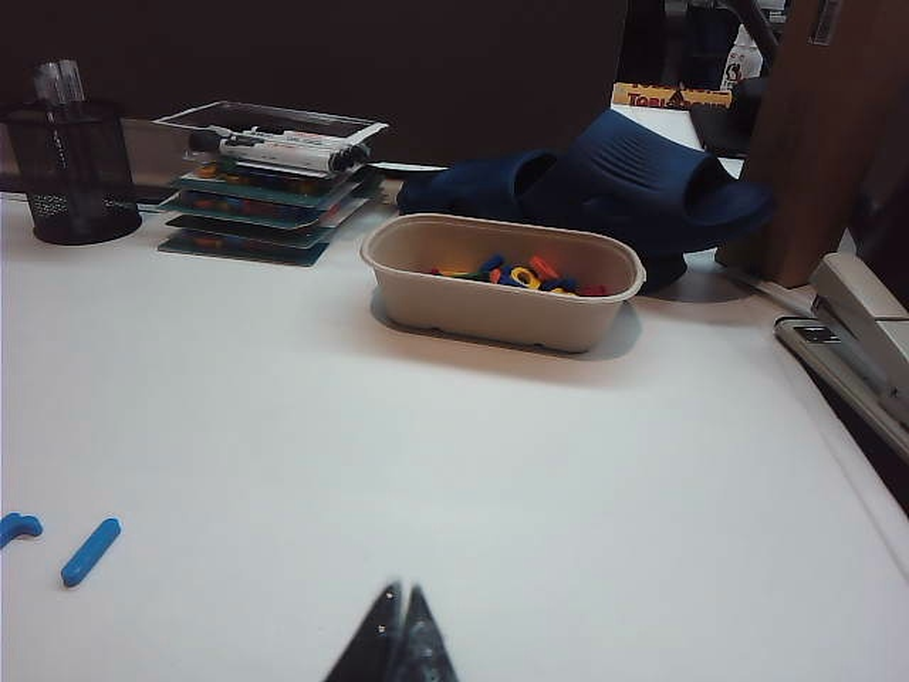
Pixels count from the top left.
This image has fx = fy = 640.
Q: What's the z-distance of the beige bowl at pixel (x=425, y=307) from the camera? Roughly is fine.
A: approx. 42 cm
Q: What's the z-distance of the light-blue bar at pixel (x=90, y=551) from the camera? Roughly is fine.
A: approx. 26 cm
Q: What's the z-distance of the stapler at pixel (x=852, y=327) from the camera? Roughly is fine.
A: approx. 40 cm
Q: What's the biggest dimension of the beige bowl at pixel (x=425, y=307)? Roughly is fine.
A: approx. 17 cm
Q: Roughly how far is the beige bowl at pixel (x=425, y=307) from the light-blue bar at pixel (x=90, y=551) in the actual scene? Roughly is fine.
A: approx. 23 cm
